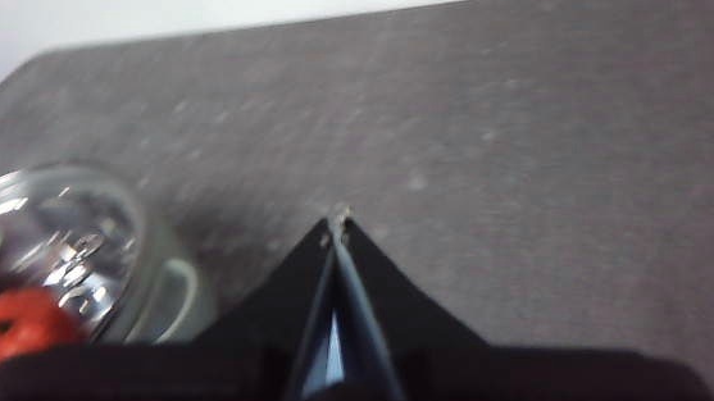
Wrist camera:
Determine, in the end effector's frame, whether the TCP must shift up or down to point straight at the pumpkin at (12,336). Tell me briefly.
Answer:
Move down.
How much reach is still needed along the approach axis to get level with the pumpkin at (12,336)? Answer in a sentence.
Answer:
The gripper's remaining advance to be level with the pumpkin at (12,336) is 19.2 cm.
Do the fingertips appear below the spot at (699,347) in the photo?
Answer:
No.
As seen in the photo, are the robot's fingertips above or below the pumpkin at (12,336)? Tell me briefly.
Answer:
The robot's fingertips appear above the pumpkin at (12,336) in the photo.
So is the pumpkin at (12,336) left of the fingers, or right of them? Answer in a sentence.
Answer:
The lateral correction needed for the pumpkin at (12,336) is to the left.
